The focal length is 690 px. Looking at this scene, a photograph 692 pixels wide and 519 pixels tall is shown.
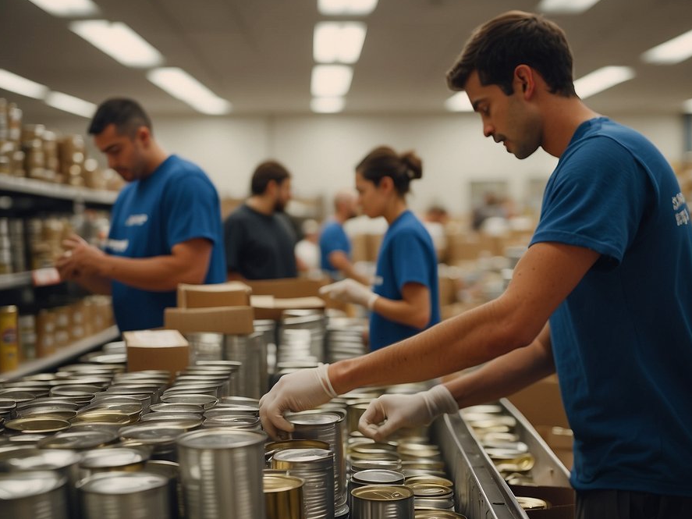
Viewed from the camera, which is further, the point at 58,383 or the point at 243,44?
the point at 243,44

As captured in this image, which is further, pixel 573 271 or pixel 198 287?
pixel 198 287

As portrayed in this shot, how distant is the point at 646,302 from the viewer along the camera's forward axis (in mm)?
1316

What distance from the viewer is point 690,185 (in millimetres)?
6987

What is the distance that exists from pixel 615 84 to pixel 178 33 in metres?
6.34

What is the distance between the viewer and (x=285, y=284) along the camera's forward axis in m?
3.62

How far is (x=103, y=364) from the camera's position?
1.86 meters

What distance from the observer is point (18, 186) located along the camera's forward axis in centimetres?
350

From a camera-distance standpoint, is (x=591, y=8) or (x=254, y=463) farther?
(x=591, y=8)

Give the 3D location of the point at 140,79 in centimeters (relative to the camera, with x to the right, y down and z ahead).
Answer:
(-268, -235, 903)

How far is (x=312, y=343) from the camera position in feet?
7.77

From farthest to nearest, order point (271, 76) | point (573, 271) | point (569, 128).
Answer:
point (271, 76)
point (569, 128)
point (573, 271)

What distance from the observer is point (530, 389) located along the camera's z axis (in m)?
2.95

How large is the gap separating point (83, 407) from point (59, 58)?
7.47m

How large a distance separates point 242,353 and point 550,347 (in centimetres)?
82

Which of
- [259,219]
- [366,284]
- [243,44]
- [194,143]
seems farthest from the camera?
[194,143]

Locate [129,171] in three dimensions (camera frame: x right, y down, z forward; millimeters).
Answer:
(-937, -381, 2983)

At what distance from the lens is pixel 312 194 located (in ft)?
41.2

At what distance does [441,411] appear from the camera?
5.29 feet

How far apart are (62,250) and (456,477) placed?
3449 millimetres

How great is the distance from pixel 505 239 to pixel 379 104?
402 cm

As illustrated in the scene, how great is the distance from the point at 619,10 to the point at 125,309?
5.40m

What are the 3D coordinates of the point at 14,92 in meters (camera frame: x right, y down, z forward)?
(-4.65, -2.34, 9.73)
